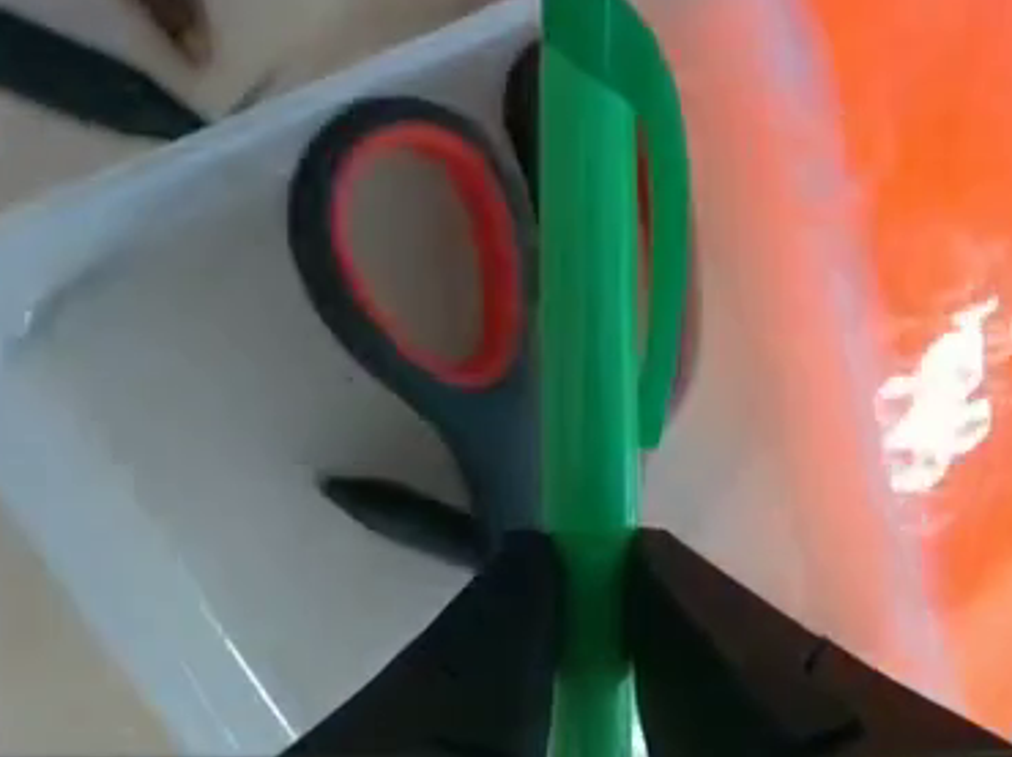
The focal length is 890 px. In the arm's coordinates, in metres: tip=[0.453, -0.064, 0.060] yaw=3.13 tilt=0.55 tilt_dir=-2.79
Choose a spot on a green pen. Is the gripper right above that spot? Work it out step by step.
Green pen: pixel (586, 351)
Where the gripper would land: (412, 478)
Offset right in the image ≈ -0.006 m, ignoring height (the point only appears right of the landing spot because of the viewpoint)
Offset up in the image ≈ 0.029 m
Image right, in the arm's axes = (cos(yaw), sin(yaw)) = (cos(3.13), sin(3.13)) = (-1.000, 0.012)
Image up, in the arm's axes = (-sin(yaw), cos(yaw)) = (-0.012, -1.000)
Move = offset right × image right + offset up × image up = -0.006 × (-1.000, 0.012) + 0.029 × (-0.012, -1.000) = (0.006, -0.029) m
New position = tip + move = (0.453, -0.064) + (0.006, -0.029) = (0.459, -0.093) m
Distance to move = √(0.006² + (-0.029)²) = 0.030 m
Lined up (within 0.02 m)? 0.030 ≥ 0.02, so no
